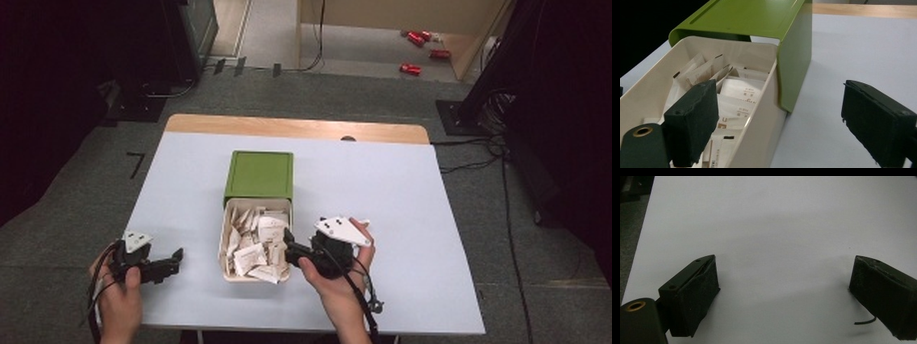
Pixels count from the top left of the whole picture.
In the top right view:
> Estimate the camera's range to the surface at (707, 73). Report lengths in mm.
210 millimeters
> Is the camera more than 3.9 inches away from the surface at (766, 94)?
Yes
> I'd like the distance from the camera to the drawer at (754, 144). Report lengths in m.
0.142 meters
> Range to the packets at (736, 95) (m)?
0.198 meters
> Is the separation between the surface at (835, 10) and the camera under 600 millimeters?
Yes
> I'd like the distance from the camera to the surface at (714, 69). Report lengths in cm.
21.3 centimeters
